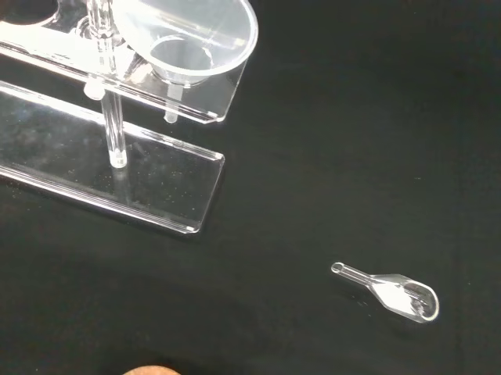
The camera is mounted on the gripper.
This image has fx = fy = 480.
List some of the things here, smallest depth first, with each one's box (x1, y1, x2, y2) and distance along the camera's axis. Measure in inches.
clear glass tube: [87, 0, 127, 168]; 12.9 in
clear plastic funnel: [113, 0, 258, 86]; 13.3 in
clear plastic scoop: [331, 262, 439, 323]; 18.1 in
clear acrylic stand: [0, 0, 257, 234]; 19.0 in

